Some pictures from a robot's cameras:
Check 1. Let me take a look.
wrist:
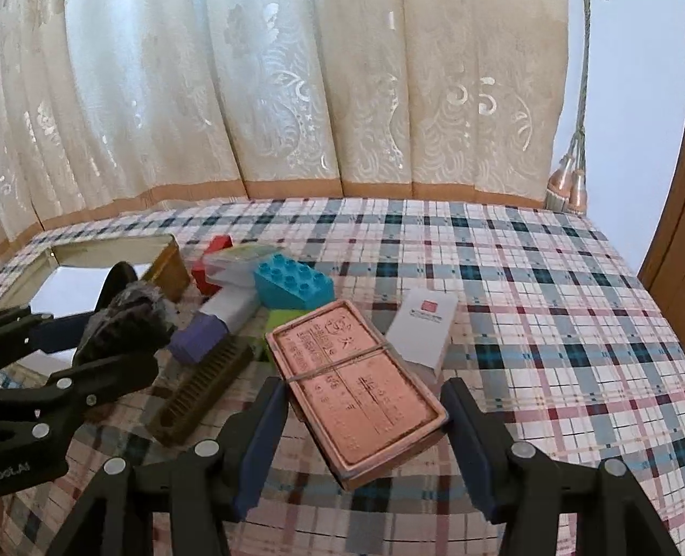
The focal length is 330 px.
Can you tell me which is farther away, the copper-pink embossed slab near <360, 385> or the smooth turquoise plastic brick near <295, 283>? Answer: smooth turquoise plastic brick
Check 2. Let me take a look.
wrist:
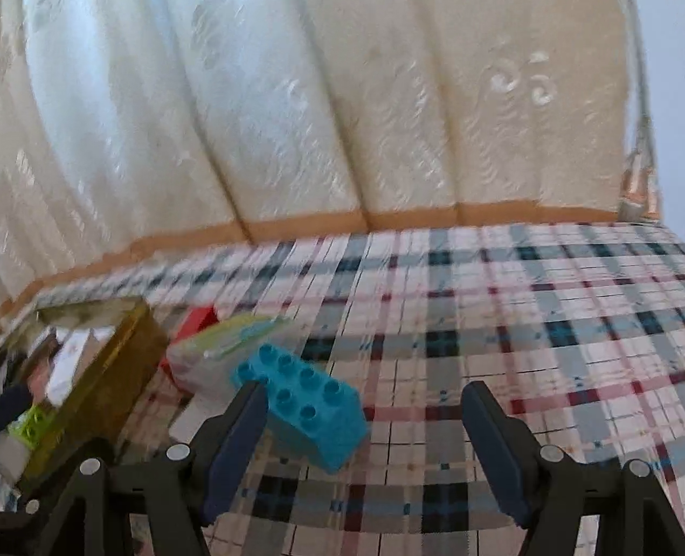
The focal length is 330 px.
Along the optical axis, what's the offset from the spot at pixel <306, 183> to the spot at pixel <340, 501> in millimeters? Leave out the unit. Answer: -204
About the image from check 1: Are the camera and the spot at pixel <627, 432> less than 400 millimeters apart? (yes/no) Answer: yes
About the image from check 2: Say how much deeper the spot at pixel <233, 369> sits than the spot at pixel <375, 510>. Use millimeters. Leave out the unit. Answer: 40
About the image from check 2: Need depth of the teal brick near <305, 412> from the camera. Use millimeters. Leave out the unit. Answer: 134
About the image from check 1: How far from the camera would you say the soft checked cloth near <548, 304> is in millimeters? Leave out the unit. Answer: 270
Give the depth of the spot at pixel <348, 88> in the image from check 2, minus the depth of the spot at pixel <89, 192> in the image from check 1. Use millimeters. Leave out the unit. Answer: -219
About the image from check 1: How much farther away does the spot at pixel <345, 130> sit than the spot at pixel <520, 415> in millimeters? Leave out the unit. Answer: 222
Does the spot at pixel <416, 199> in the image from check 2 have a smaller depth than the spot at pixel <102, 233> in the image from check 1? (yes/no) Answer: yes
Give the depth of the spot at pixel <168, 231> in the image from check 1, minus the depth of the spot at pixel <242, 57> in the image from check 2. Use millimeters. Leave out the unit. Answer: 183
